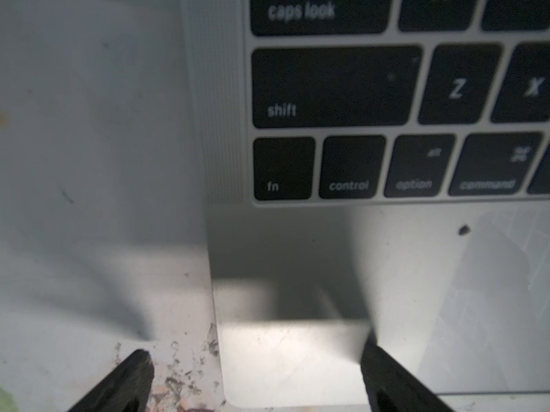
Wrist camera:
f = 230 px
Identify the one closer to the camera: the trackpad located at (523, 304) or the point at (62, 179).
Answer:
The point at (62, 179).
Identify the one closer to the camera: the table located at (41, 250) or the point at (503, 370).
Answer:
The table located at (41, 250).
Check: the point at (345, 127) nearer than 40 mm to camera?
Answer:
No.
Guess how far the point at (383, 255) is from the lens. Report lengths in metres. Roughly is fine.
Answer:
0.08 m.
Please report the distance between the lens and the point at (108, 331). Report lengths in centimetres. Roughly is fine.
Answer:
9 cm.
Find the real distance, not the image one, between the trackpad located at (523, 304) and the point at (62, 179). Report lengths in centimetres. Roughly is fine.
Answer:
17 cm.
